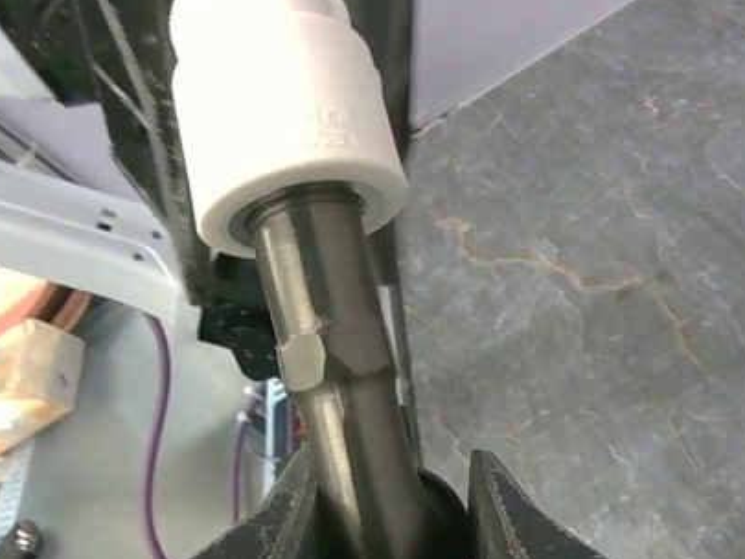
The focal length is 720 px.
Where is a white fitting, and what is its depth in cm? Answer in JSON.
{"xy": [276, 79], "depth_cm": 12.2}
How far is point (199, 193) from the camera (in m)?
0.125
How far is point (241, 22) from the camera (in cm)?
12.6
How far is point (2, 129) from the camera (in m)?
0.641
